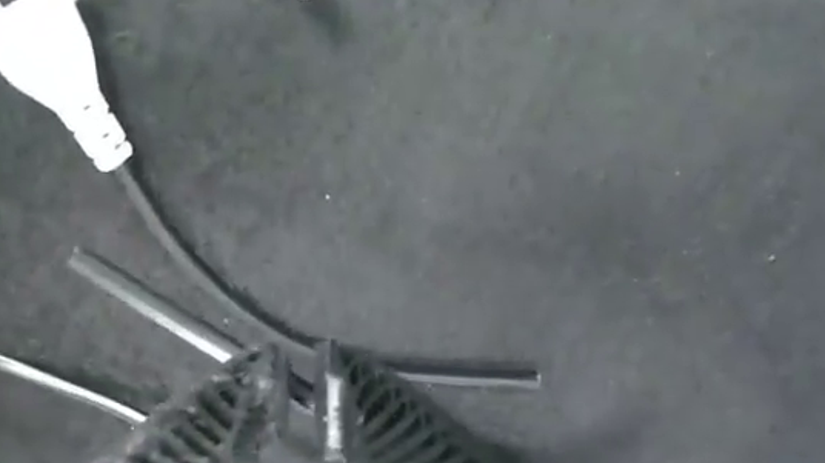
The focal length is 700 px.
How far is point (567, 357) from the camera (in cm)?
18.9
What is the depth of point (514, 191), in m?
0.172
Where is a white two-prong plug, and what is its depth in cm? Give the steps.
Position in the image: (33, 37)
Edge pixels: (4, 78), (75, 5)
Apparent size = √((75 − 4)² + (78 − 5)²) = 102 px
True size ≈ 2.1 cm
Depth = focal length × true size / apparent size = 700 × 2.1 / 102 = 14.4 cm
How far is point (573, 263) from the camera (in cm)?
17.9
